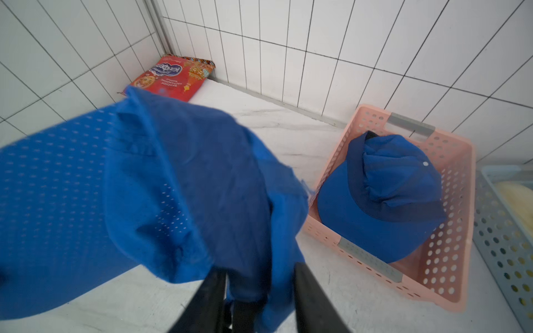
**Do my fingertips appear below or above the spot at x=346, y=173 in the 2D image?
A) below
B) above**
A

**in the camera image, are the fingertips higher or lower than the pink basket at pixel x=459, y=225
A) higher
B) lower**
B

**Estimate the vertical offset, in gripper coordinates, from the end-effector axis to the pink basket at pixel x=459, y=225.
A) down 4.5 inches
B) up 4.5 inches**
A

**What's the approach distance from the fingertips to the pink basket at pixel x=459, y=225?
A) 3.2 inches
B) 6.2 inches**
B

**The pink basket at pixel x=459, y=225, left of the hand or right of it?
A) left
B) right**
B

